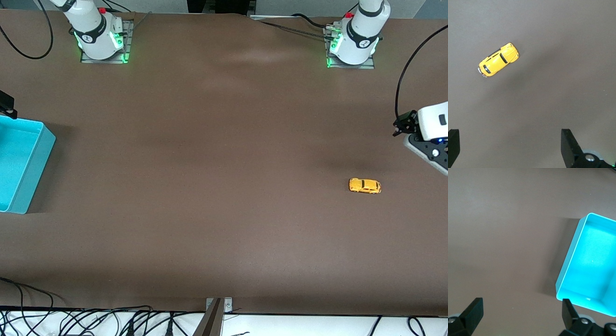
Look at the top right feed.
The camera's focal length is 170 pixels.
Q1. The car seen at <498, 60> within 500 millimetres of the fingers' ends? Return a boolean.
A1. True

